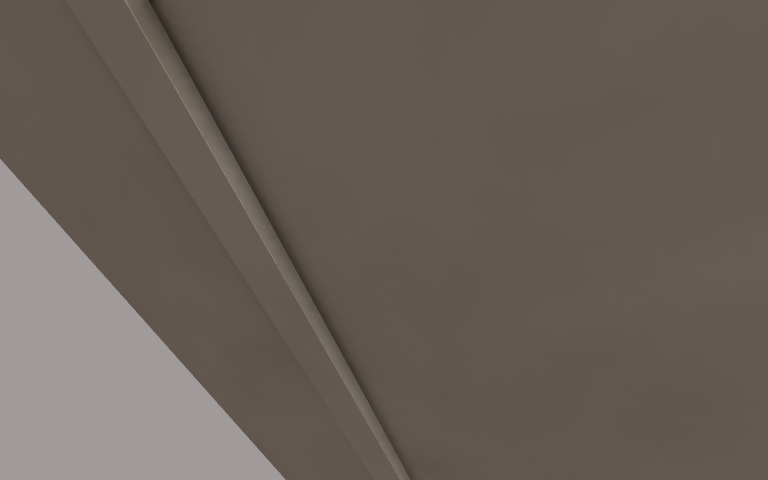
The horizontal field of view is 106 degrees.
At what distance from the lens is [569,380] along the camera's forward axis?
456mm

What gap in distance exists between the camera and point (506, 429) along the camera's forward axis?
559 mm

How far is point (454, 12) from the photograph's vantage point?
0.269 meters

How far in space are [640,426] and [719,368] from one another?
0.159 m

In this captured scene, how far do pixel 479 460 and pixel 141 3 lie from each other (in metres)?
0.935

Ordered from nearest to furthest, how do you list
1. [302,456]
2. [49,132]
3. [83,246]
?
[49,132], [83,246], [302,456]

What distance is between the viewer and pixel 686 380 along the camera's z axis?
402 mm

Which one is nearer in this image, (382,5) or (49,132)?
(382,5)

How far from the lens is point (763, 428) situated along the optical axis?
410 mm

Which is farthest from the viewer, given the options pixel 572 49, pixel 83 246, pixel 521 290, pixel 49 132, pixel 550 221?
pixel 83 246

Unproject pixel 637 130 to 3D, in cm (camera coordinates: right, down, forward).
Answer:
(24.0, -10.4, 27.8)

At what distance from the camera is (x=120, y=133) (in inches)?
17.24

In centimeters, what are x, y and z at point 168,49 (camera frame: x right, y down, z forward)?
(-25.3, -22.4, 34.4)

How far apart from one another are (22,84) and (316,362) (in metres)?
0.633

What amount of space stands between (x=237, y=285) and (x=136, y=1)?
41.4 cm

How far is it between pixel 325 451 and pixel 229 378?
33.8cm

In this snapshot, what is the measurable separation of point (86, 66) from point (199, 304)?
428 millimetres

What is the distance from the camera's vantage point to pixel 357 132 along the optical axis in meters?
0.347

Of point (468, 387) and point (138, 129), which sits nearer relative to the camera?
point (138, 129)

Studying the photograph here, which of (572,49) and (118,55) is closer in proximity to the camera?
(572,49)

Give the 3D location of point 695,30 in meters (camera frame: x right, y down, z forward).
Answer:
(0.251, -0.169, 0.236)

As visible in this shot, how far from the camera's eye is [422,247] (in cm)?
40.3

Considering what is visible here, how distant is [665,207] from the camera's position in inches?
11.97
